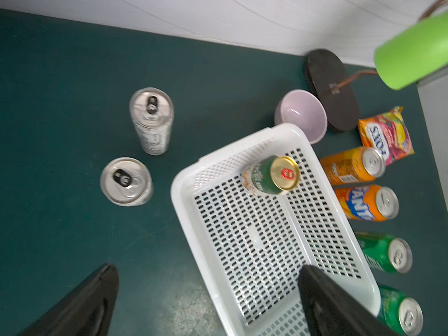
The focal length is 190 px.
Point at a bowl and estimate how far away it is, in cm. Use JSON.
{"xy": [300, 109], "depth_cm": 43.9}
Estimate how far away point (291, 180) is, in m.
0.307
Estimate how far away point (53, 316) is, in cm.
6.5
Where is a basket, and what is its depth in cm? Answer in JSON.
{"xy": [252, 237], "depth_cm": 40.0}
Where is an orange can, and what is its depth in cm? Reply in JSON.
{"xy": [356, 165], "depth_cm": 36.9}
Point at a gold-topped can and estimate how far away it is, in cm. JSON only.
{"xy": [272, 175], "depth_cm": 30.5}
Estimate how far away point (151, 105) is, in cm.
25.7
